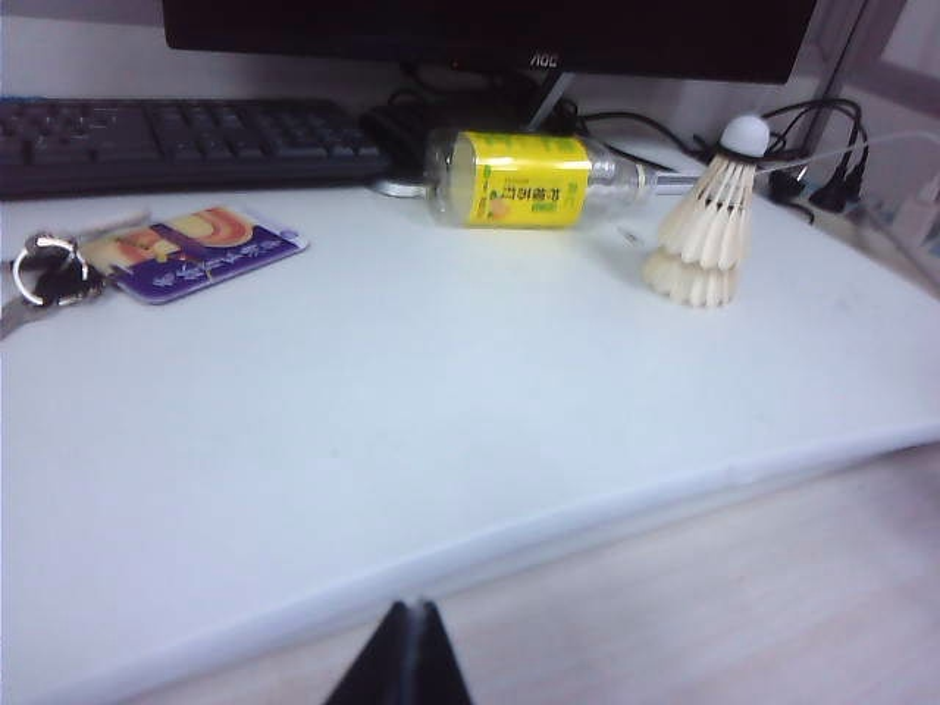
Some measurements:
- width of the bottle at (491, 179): 6.2 cm
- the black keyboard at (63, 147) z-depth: 40.6 cm
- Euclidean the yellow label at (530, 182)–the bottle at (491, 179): 2.9 cm
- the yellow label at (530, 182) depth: 45.5 cm
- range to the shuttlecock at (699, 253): 41.0 cm
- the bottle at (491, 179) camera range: 44.5 cm
